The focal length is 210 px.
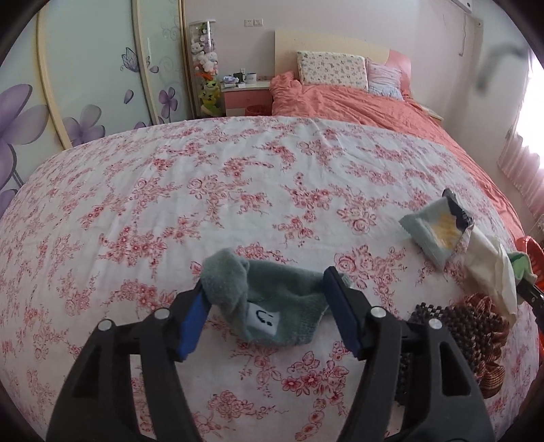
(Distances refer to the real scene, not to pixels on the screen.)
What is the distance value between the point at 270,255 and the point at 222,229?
48 millimetres

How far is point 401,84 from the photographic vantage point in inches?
62.01

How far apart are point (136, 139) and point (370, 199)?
39.9 cm

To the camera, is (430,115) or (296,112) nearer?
(296,112)

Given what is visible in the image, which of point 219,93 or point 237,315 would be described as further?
point 219,93

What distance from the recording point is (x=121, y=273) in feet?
0.466

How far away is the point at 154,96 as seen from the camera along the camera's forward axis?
116.2 centimetres

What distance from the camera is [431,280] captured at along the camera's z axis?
0.139 meters

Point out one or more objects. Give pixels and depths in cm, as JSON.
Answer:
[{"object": "grey-green sock", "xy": [272, 306], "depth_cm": 11.7}]

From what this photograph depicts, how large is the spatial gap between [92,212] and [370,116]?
1442 millimetres

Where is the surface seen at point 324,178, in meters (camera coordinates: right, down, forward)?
(0.060, -0.049, 0.224)

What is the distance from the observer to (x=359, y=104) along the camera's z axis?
1.268 metres

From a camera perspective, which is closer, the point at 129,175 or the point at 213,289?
the point at 213,289

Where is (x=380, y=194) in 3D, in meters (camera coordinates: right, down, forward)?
(0.122, -0.031, 0.209)

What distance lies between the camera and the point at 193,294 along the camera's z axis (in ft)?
0.294

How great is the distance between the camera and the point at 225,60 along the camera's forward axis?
159.2 cm

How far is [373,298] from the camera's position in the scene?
13.4 centimetres

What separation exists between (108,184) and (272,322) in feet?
0.908
